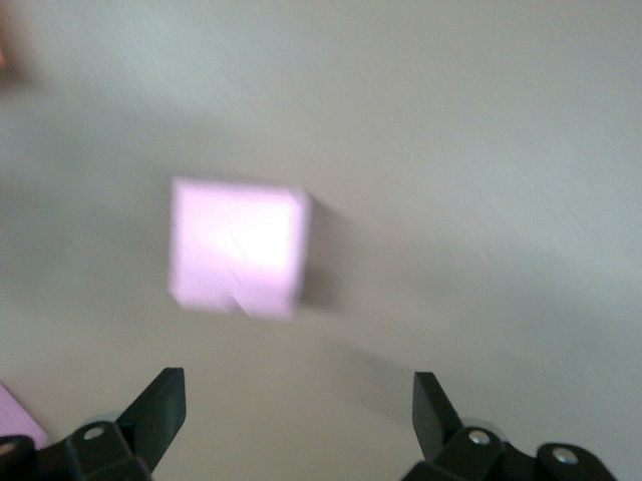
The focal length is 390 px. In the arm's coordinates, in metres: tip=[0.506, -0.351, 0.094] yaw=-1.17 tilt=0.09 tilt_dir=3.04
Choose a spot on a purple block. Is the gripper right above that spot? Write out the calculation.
Purple block: at (239, 234)
Spot straight below the gripper: (315, 311)
Offset right in the image ~ -0.033 m
Offset up in the image ~ 0.062 m
Image right, in the arm's axes = (cos(yaw), sin(yaw)) = (cos(-1.17), sin(-1.17)) = (0.390, -0.921)
Image up, in the arm's axes = (-sin(yaw), cos(yaw)) = (0.921, 0.390)
Move = offset right * image right + offset up * image up = -0.033 * (0.390, -0.921) + 0.062 * (0.921, 0.390) = (0.044, 0.055) m
New position = tip + move = (0.506, -0.351) + (0.044, 0.055) = (0.550, -0.296) m
Distance to move = sqrt(0.044**2 + 0.055**2) = 0.070 m
Lined up (within 0.02 m)? 0.070 >= 0.02, so no
